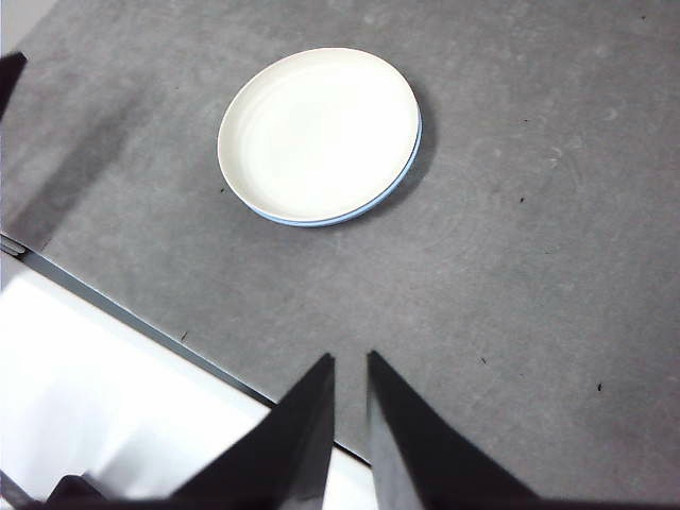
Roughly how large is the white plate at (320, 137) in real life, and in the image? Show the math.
Real size ≈ 19.9 cm
Edge pixels: (226, 178), (413, 95)
Size in the image = sqrt((413 - 226)^2 + (178 - 95)^2) = 205 px
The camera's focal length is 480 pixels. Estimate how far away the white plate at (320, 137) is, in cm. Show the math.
Distance from the camera = focal length * real size / size in the image = 480 * 19.9 / 205 = 46.6 cm
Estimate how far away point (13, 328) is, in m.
0.494
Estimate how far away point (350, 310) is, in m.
0.417
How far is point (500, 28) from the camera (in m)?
0.516
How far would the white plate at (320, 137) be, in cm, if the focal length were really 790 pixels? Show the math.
Distance from the camera = focal length * real size / size in the image = 790 * 19.9 / 205 = 76.7 cm
